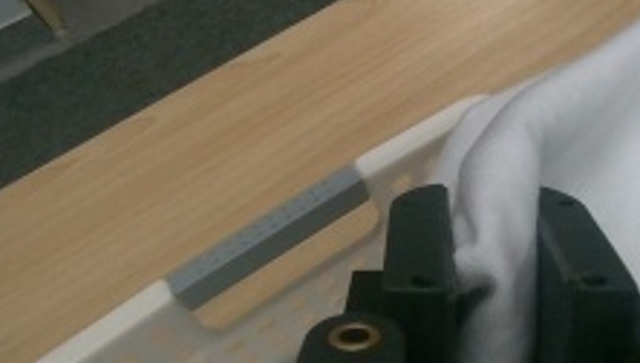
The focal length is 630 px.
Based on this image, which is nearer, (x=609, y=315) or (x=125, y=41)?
(x=609, y=315)

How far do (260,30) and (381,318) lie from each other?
130.2cm

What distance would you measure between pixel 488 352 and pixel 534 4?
0.339 m

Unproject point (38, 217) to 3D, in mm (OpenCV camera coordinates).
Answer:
(-154, 21, 376)

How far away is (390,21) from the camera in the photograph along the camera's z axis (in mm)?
396

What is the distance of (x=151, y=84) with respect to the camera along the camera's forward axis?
131.5 centimetres

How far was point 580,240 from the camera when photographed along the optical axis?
8.2 cm

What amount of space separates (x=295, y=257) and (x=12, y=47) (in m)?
1.381

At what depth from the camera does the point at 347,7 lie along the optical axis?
41.1 cm

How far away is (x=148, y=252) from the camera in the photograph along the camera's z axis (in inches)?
13.55

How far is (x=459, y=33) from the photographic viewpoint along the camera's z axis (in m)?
0.375

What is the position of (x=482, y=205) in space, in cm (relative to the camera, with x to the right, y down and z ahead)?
(2.5, 0.4, 9.2)

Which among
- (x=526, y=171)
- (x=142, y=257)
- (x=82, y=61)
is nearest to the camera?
(x=526, y=171)

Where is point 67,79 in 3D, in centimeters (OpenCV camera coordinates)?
(-50.6, -20.8, 138.3)

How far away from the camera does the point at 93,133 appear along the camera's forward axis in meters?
1.278

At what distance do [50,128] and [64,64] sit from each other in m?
0.170

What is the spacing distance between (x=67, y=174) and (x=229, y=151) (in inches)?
3.82

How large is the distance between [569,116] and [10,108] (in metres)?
1.431

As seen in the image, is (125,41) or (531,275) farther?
(125,41)

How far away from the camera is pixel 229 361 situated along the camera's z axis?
0.860ft

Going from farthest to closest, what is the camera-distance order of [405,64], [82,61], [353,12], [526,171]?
[82,61] > [353,12] > [405,64] > [526,171]

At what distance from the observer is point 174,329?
235 millimetres

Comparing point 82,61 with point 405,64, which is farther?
point 82,61
